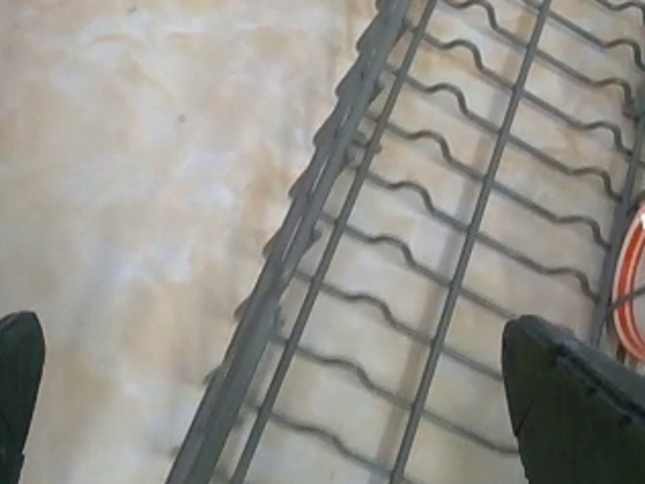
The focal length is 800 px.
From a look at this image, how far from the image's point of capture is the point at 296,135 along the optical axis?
0.36m

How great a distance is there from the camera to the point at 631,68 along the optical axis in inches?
17.23

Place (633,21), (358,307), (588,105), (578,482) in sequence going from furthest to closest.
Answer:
(633,21) > (588,105) > (358,307) > (578,482)

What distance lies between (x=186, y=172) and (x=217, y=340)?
0.07 metres

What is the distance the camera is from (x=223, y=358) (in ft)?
1.00

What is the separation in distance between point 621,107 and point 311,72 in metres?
0.17

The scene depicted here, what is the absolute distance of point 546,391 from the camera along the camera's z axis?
128 millimetres

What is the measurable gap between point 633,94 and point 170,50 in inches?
9.61

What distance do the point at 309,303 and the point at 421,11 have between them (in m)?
0.17

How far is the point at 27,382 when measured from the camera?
0.458 feet

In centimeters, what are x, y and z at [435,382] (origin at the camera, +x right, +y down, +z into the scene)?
(4.6, 5.8, 33.4)

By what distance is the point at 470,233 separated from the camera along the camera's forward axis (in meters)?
0.36

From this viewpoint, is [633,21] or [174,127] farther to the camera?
[633,21]

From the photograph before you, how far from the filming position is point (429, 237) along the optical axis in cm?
35.8

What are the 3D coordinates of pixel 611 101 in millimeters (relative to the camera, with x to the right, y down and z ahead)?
(150, -73, 424)

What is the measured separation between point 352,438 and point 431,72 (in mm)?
183

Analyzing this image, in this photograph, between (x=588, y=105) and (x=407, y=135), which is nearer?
(x=407, y=135)

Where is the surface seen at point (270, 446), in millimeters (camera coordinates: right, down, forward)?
(-20, 77, 302)

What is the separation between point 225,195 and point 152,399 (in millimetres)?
91

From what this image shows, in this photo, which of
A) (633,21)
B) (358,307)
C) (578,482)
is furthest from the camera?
(633,21)

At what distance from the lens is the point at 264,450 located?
0.985ft

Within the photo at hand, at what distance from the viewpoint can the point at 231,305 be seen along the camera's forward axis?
0.32m
